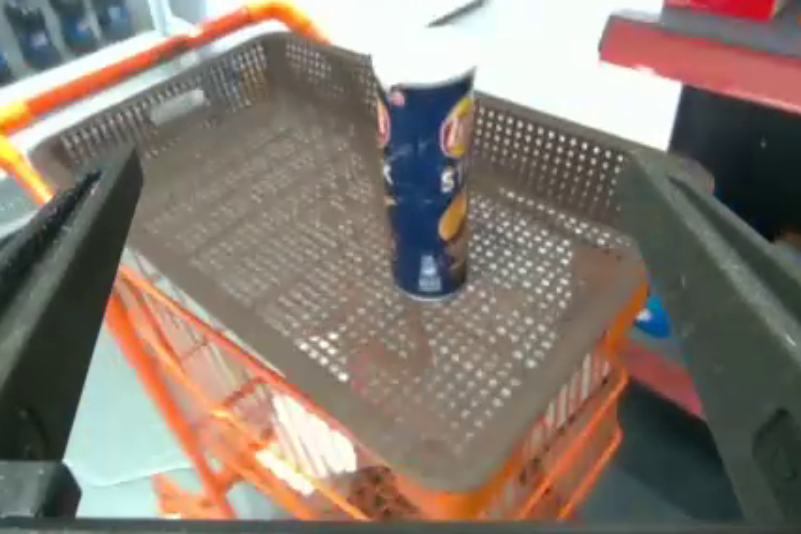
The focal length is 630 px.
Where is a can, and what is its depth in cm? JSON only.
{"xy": [425, 66], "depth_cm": 39.1}
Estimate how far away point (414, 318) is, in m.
0.50
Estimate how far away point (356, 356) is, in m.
0.48
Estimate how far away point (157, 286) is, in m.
0.50
